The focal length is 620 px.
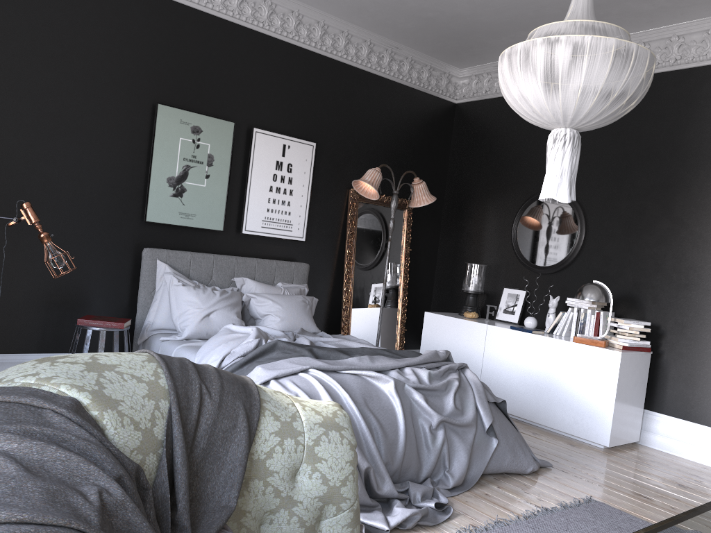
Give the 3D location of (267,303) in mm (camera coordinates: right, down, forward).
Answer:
(-818, 231, 5730)

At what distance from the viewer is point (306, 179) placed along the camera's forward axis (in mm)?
6540

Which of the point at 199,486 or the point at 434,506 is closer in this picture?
the point at 199,486

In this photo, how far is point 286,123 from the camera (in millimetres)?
6374

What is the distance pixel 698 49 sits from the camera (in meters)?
5.59

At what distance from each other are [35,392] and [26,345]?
4376mm

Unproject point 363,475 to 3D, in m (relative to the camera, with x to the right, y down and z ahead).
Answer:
(0.05, 1.11, 3.48)

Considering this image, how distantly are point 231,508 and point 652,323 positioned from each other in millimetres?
5280

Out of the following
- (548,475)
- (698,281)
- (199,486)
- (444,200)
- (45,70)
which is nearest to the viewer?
(199,486)

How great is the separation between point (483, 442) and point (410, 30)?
14.7ft

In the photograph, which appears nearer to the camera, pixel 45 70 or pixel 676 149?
pixel 45 70

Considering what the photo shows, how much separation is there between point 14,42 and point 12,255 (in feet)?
5.43

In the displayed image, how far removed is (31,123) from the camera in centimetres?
491

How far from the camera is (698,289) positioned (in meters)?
5.49

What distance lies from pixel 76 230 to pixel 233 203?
4.89 ft

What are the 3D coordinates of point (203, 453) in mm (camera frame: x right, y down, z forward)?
(-390, 449, 1583)

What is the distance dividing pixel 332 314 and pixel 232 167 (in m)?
2.02

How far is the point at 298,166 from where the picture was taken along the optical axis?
21.2 feet

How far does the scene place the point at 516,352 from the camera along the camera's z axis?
6.16 m

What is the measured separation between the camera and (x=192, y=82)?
570 centimetres

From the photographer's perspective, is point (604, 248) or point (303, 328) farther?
point (604, 248)

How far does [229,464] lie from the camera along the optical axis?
1619 millimetres

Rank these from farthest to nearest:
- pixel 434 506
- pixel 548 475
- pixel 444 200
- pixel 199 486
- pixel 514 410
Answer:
pixel 444 200
pixel 514 410
pixel 548 475
pixel 434 506
pixel 199 486
